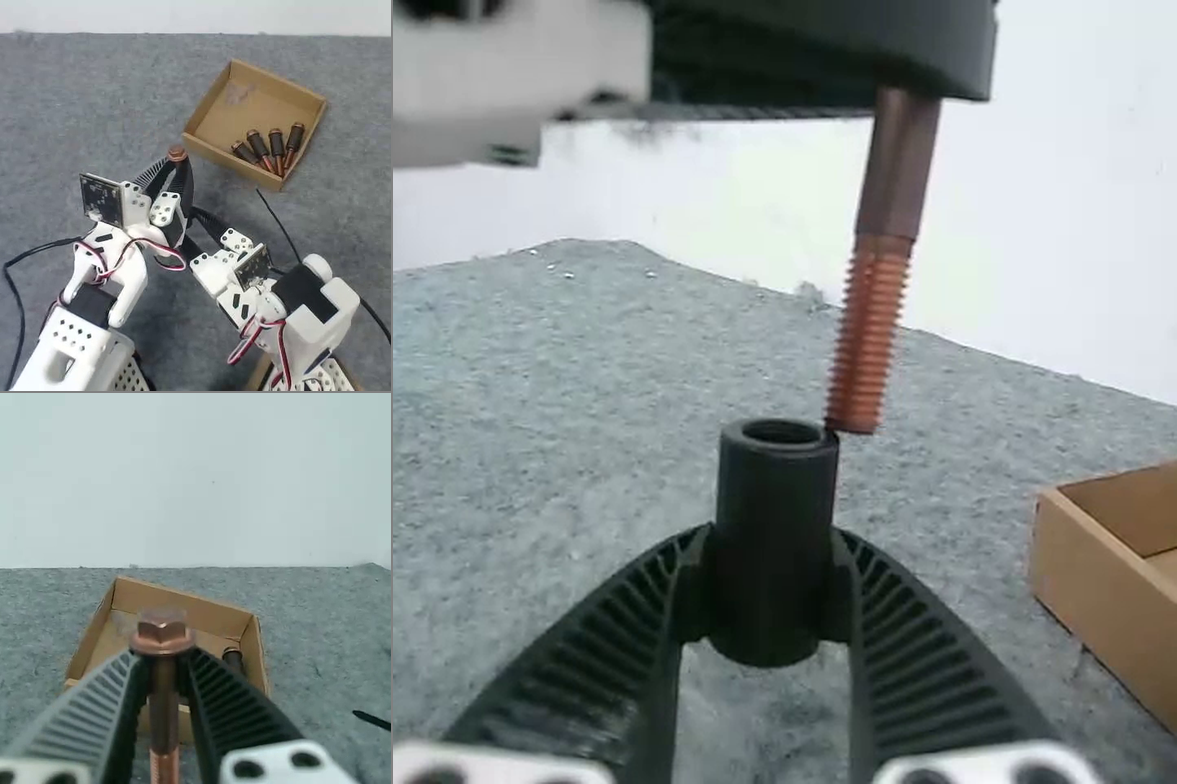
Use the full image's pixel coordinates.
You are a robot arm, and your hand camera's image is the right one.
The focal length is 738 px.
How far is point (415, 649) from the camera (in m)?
0.216
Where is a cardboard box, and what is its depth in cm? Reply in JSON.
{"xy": [1136, 566], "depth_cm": 19.4}
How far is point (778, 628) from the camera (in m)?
0.115
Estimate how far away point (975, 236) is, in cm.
44.9
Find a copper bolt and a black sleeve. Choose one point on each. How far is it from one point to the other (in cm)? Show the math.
Copper bolt: at (871, 327), depth ≈ 11.1 cm
Black sleeve: at (770, 523), depth ≈ 11.1 cm
Gap across the image ≈ 3.3 cm
Depth gap = 11.1 - 11.1 = 0.0 cm
Total distance = √(gap across the image² + depth gap²) = √(3.3² + 0.0²) = 3.3 cm
